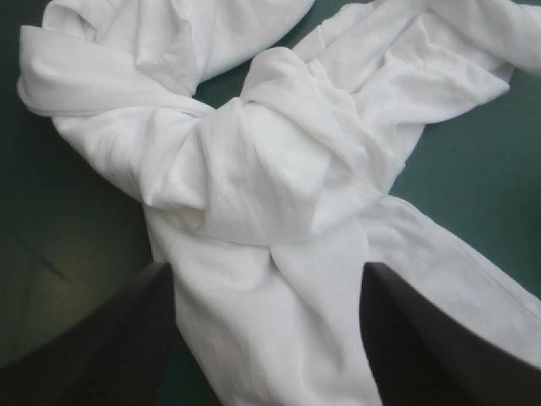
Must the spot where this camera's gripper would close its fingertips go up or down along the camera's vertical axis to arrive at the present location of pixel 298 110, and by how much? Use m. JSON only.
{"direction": "up", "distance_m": 0.070}

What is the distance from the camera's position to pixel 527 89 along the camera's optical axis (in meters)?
0.27

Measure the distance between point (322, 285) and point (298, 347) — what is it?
0.114ft

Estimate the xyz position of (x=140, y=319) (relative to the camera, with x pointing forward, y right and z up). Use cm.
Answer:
(9.2, -2.7, -3.0)

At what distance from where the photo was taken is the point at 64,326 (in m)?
0.24

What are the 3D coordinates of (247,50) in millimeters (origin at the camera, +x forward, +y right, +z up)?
(262, -12, 82)

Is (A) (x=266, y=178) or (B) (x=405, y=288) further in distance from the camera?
(A) (x=266, y=178)

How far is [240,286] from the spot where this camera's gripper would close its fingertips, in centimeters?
10.2

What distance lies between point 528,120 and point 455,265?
0.10 m

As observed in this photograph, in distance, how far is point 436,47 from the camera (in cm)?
27.1

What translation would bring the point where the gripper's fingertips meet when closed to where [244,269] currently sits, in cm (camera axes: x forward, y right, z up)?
(10.3, -1.4, -1.5)

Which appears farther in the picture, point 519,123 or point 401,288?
point 519,123

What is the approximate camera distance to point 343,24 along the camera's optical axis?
0.26 metres

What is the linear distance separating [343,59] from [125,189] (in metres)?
0.15

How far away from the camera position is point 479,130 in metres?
0.27

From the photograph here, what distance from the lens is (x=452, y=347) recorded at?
2.98 inches

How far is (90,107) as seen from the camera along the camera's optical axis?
8.83 inches

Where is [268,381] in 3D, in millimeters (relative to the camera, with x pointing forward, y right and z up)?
(198, 1, -93)

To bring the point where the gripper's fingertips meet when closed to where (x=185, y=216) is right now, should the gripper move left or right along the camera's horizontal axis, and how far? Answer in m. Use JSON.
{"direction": "left", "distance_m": 0.045}

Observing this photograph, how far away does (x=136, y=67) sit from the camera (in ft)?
0.77

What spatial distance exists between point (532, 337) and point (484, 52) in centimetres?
18.0

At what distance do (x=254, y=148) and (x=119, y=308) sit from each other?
0.427 feet

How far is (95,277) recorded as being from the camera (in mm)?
249

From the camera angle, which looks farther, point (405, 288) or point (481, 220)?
point (481, 220)

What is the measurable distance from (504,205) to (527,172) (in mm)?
26
